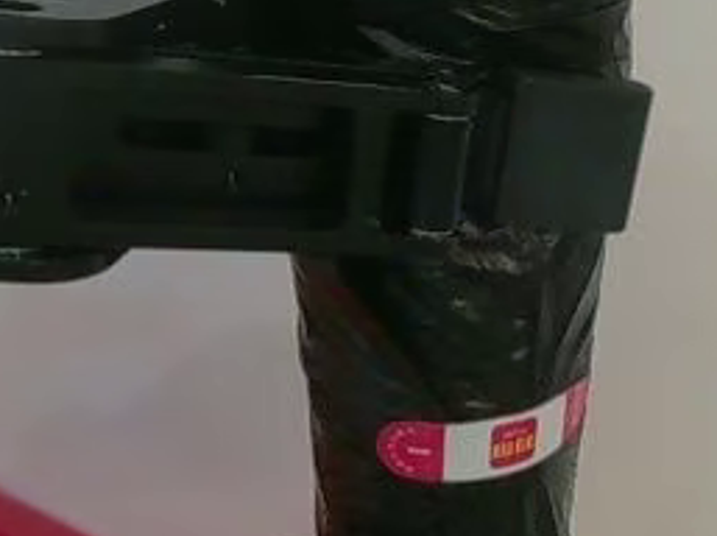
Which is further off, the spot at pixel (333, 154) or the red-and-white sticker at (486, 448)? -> red-and-white sticker at (486, 448)
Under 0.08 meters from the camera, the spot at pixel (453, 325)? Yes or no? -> no
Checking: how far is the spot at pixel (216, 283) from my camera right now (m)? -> 0.347
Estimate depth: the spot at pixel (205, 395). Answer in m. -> 0.360
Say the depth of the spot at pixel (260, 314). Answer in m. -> 0.344
